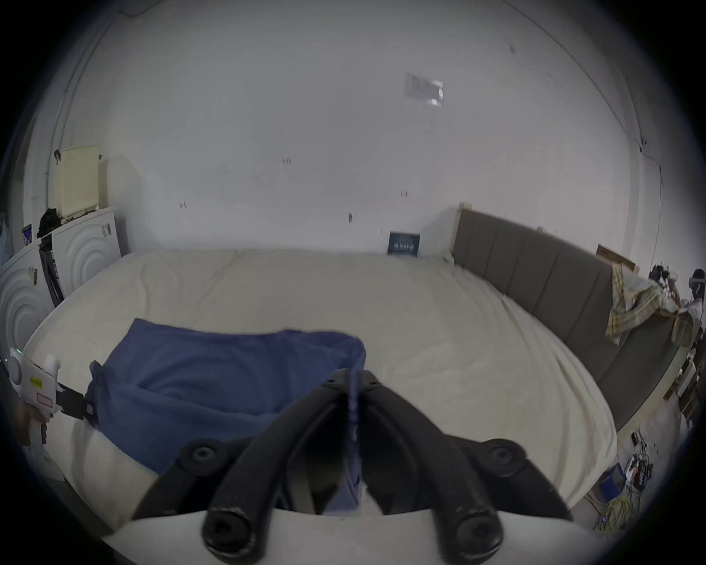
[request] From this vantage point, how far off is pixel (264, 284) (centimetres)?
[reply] Close to 65.5 cm.
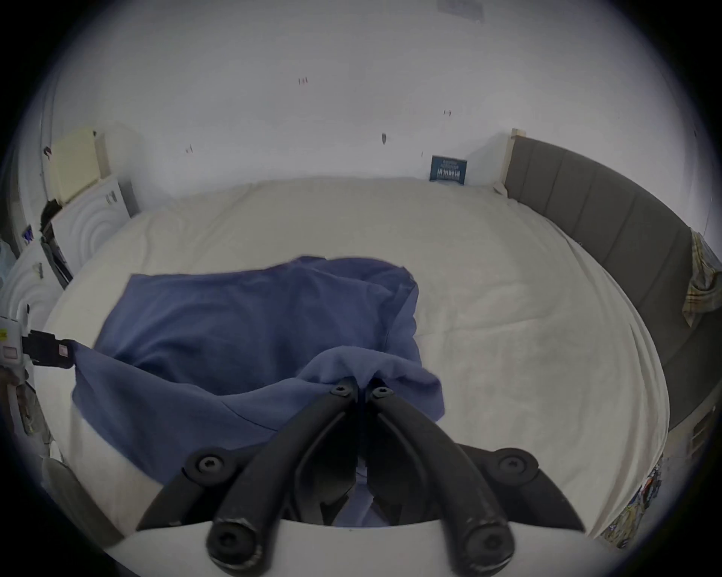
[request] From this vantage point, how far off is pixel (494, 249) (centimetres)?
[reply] Close to 39.3 cm.
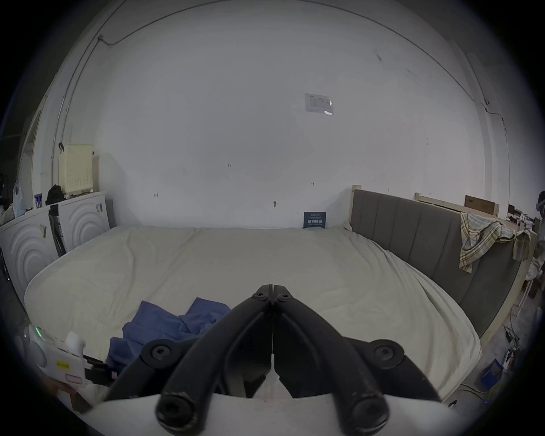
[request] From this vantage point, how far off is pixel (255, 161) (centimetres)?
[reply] Close to 109.8 cm.
